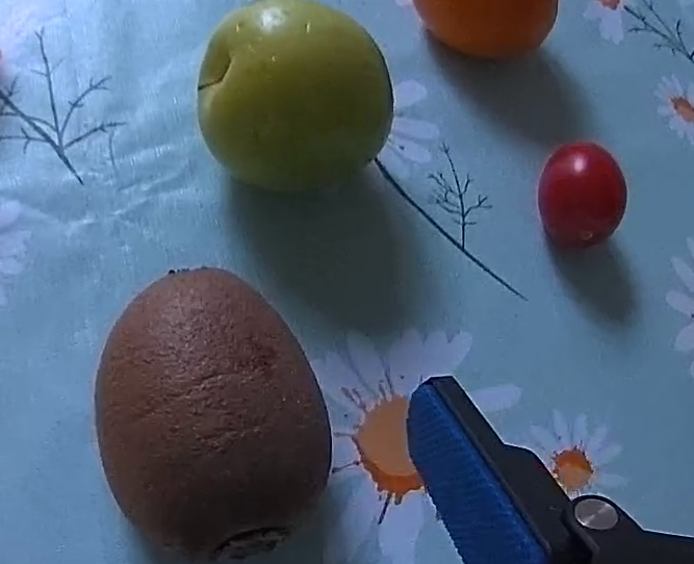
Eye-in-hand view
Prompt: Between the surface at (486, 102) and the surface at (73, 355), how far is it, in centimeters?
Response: Straight line: 16.5 cm.

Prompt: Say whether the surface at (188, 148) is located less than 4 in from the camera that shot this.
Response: No.

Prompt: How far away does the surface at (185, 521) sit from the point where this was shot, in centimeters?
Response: Around 11.8 cm.

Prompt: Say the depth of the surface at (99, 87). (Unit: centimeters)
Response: 19.2 cm or so.

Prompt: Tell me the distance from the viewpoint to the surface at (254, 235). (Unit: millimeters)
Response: Looks like 181 mm.

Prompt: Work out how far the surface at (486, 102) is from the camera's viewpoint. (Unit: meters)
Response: Somewhere near 0.226 m.

